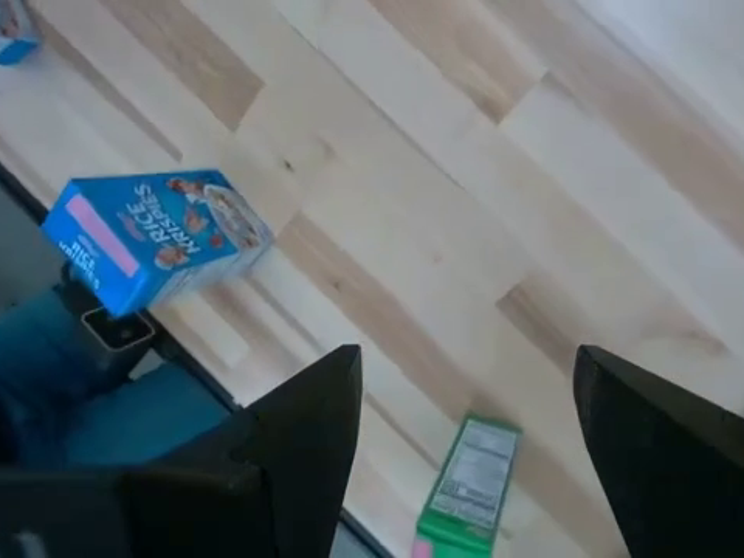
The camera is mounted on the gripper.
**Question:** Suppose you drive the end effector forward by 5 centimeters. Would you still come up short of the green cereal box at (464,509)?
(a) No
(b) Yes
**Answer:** b

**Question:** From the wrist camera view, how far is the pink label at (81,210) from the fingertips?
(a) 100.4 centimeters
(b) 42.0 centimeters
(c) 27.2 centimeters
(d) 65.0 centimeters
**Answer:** c

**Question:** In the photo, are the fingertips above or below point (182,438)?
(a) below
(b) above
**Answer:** b

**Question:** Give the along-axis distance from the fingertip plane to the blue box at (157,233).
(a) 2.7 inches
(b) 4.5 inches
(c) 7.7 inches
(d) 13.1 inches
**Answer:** c

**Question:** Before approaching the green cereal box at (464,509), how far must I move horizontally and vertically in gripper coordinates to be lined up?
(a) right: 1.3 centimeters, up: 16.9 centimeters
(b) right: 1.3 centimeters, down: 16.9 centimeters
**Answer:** b

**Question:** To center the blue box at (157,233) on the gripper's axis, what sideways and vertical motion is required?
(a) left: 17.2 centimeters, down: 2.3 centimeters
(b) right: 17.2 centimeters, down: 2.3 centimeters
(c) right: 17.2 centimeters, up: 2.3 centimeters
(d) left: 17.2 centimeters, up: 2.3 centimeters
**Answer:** a

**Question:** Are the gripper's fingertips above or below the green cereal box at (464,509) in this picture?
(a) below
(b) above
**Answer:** b

